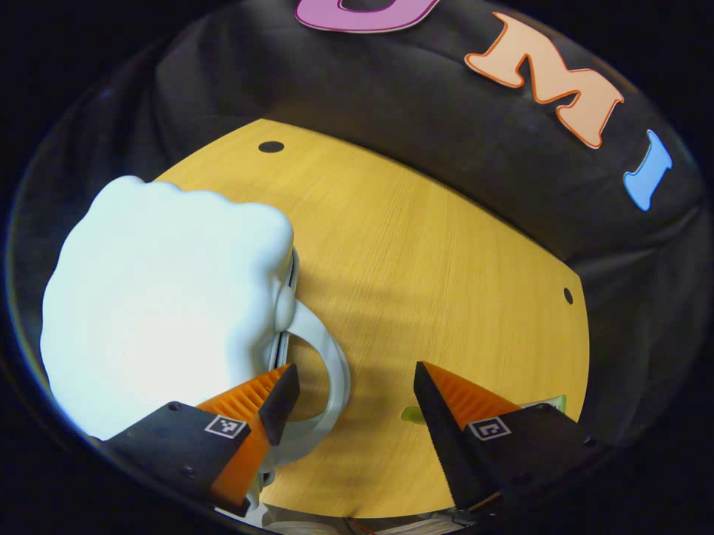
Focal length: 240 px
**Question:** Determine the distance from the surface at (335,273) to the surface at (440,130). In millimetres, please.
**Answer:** 363

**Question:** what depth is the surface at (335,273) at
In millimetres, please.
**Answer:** 297

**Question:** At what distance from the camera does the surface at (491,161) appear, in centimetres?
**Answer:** 37.0

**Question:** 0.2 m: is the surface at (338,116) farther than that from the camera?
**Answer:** yes

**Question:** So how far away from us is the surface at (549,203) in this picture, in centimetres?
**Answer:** 37.3

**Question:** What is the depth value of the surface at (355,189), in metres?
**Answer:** 0.394

